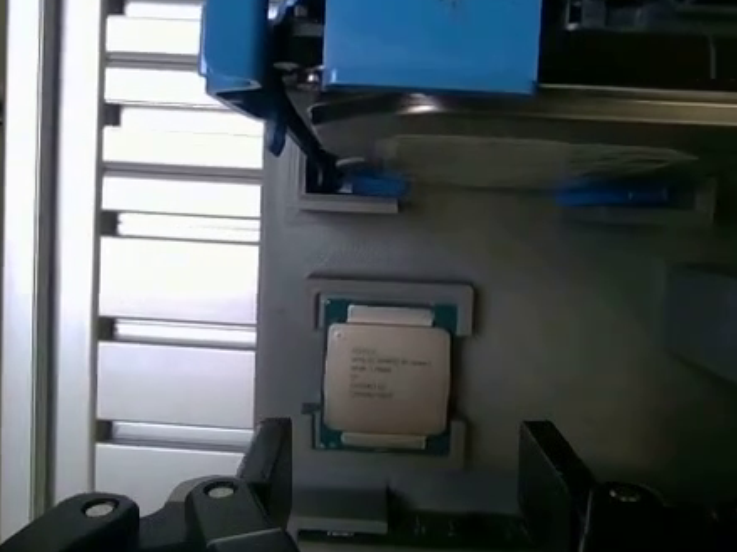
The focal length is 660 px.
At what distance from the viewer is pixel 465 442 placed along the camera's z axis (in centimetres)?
24.0

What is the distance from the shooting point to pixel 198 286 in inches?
9.45

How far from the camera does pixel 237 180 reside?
0.775 ft

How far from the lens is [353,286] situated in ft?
0.734

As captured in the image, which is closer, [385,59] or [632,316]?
[385,59]

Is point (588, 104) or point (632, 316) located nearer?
point (588, 104)

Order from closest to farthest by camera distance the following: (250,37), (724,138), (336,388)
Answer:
(250,37), (724,138), (336,388)

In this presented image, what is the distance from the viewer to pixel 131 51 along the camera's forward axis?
23.2 cm

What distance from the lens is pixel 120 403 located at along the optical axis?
24.5 centimetres

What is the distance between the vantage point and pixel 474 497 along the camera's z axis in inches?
9.53

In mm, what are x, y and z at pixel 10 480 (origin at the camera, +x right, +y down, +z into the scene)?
(-134, 77, 246)

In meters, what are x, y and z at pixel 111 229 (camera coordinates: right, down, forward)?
(-0.095, -0.017, 0.242)

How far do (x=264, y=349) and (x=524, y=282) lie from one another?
9.5 cm

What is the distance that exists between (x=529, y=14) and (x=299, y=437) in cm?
18.4

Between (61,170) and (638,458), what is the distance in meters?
0.233

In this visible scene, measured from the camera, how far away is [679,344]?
0.727ft

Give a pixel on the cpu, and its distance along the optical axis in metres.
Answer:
(388, 388), 0.223 metres

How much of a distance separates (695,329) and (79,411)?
216 mm
